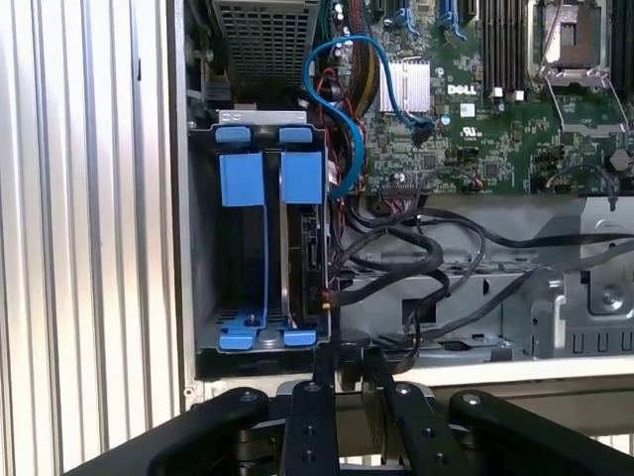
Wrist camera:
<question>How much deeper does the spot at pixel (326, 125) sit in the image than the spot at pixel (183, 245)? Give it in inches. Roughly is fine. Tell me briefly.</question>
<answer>3 in farther.</answer>
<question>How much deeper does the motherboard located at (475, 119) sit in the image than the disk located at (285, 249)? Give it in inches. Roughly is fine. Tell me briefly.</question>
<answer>6 in farther.</answer>
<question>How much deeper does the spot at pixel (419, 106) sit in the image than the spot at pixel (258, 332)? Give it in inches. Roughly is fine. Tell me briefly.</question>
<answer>5 in farther.</answer>
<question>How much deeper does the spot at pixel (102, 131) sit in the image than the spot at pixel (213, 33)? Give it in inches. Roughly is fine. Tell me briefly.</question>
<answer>5 in farther.</answer>
